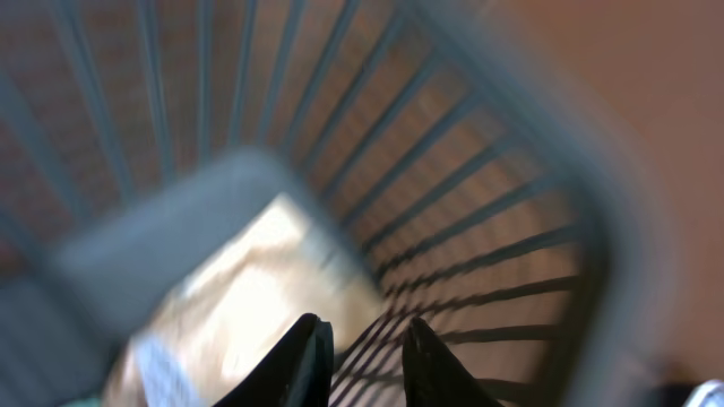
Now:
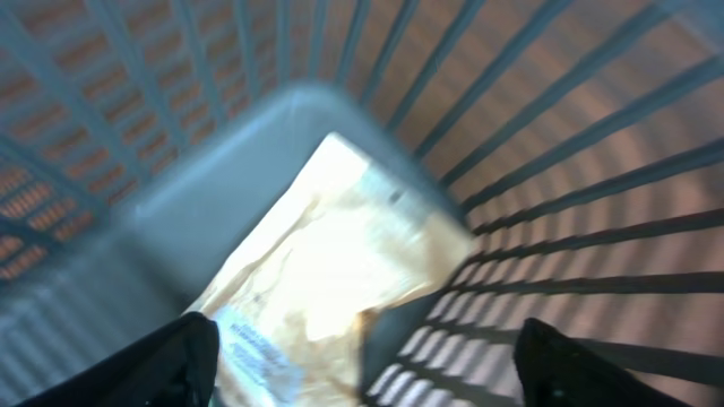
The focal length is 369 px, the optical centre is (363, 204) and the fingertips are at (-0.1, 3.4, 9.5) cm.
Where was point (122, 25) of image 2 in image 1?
[99, 87]
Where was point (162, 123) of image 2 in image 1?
[112, 170]
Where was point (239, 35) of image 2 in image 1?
[198, 104]
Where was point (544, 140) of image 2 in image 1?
[446, 216]
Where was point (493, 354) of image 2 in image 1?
[387, 394]
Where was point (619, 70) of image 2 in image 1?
[495, 170]
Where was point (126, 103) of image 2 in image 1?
[82, 151]
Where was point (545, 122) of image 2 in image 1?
[447, 202]
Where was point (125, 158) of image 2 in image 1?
[67, 198]
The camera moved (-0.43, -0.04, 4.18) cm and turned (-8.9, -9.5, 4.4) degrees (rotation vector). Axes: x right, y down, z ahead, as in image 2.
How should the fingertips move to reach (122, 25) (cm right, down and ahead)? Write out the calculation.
Same point in image 1: (99, 87)
Lens distortion: small
Without the rotation = (99, 87) rotated by (8.9, 9.5, -4.4) degrees = (161, 54)
Shift in x = 161 − 122 = 39 px
Pixels from centre = 161 − 363 = -202 px
Depth = (focal length × move right − pixels from centre × move ahead) / shift = (369 × (-0.43) − (-202) × 4.18) / 39 = (-158.67 − (-844.36)) / 39 = 685.69 / 39 = 17.6 cm
Right of the camera ≈ -11.7 cm
Down from the camera ≈ -8.7 cm
From the fingertips = (right, down, depth) − fingertips = (-11.7, -8.7, 17.6) − (-0.1, 3.4, 9.5) = (-11.6, -12.1, 8.1) cm
Between the fingers? no
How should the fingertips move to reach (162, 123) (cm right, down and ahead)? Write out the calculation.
Same point in image 1: (112, 170)
Lens distortion: small
Without the rotation = (112, 170) rotated by (8.9, 9.5, -4.4) degrees = (185, 133)
Shift in x = 185 − 162 = 23 px
Pixels from centre = 185 − 363 = -178 px
Depth = (focal length × move right − pixels from centre × move ahead) / shift = (369 × (-0.43) − (-178) × 4.18) / 23 = (-158.67 − (-744.04)) / 23 = 585.37 / 23 = 25.5 cm
Right of the camera ≈ -14.1 cm
Down from the camera ≈ -5.6 cm
From the fingertips = (right, down, depth) − fingertips = (-14.1, -5.6, 25.5) − (-0.1, 3.4, 9.5) = (-14.0, -9.0, 16.0) cm
Between the fingers? no
